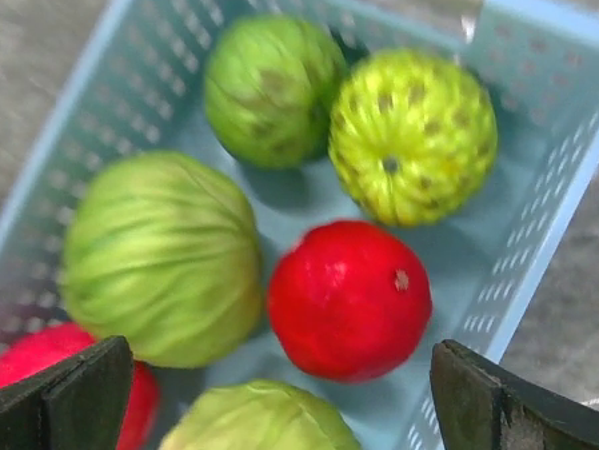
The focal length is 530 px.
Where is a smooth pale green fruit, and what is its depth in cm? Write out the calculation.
Location: (162, 257)
Endpoints: (76, 212), (260, 308)
Span in the image = sqrt((260 - 76)^2 + (308 - 212)^2) = 208 px
True span: about 8.7 cm
Depth = focal length * true span / span in the image = 530 * 8.7 / 208 = 22.2 cm
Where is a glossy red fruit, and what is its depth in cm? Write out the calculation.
Location: (348, 293)
Endpoints: (292, 360), (406, 246)
Span in the image = sqrt((406 - 292)^2 + (360 - 246)^2) = 161 px
True span: about 7.0 cm
Depth = focal length * true span / span in the image = 530 * 7.0 / 161 = 23.0 cm
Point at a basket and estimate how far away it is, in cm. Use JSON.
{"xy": [559, 68], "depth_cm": 21.3}
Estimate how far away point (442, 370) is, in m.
0.136
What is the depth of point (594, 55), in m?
0.198
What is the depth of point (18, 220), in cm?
23.1
